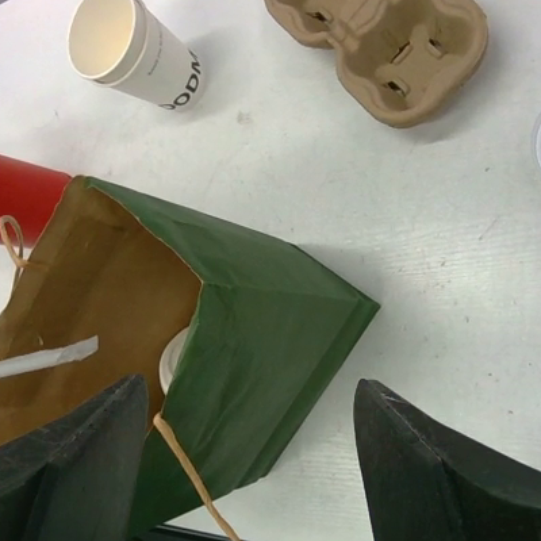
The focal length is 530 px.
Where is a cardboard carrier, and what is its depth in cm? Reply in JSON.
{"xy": [390, 53], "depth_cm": 45.6}
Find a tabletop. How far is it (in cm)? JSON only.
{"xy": [478, 296], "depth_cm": 43.8}
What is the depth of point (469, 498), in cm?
7.1
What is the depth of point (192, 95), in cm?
57.2
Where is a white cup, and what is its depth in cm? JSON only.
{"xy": [146, 60], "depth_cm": 49.2}
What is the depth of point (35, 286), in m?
0.33
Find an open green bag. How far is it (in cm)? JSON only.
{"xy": [275, 323], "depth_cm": 32.9}
